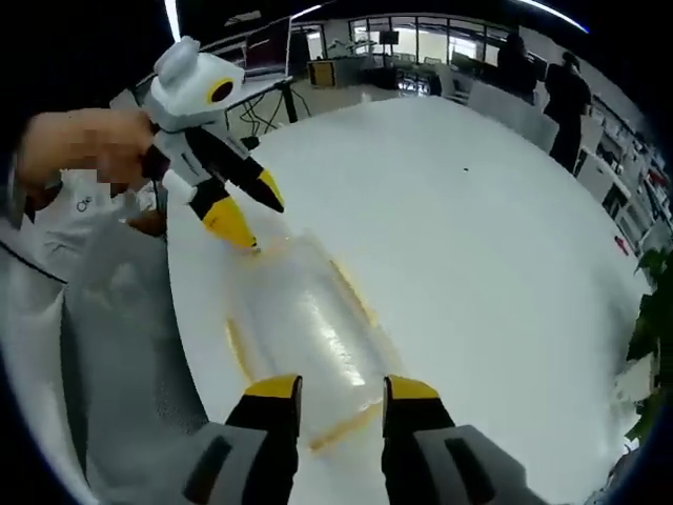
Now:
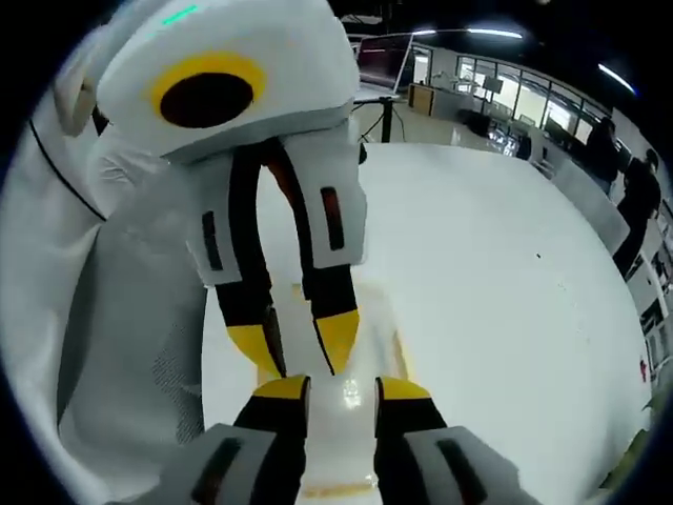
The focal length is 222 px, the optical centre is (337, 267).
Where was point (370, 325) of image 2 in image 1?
[315, 273]
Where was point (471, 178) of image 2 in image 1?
[379, 125]
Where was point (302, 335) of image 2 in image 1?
[262, 308]
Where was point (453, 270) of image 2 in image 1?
[380, 205]
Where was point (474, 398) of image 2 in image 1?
[444, 306]
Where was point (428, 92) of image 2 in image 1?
[327, 64]
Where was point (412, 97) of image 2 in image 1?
[313, 74]
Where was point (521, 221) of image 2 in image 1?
[437, 146]
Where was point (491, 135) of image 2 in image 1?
[400, 85]
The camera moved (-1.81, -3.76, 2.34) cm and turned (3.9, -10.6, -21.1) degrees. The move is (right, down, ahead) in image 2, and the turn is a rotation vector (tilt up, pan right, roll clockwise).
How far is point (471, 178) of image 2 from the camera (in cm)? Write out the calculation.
In image 1: (379, 125)
Lens distortion: too large to triangulate
Depth by eye: about 47.3 cm
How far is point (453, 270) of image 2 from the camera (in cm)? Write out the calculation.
In image 1: (380, 205)
Lens distortion: too large to triangulate
Depth by eye: about 29.3 cm
